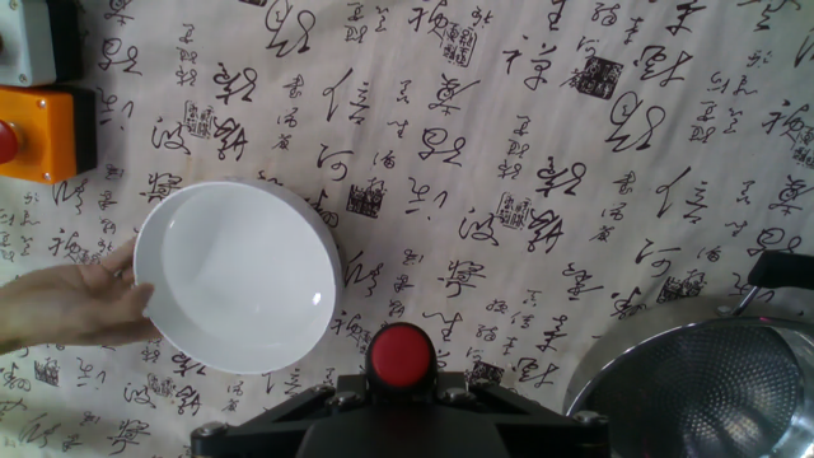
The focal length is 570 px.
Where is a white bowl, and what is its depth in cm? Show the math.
Location: (235, 258)
Edge pixels: (136, 277), (338, 277)
Size in the image = 338 - 136 = 202 px
Physical size ≈ 18.5 cm
Depth = focal length * physical size / size in the image = 570 * 18.5 / 202 = 52.2 cm
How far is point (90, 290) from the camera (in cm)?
49.1
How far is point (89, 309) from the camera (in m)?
0.48
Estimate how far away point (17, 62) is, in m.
0.48
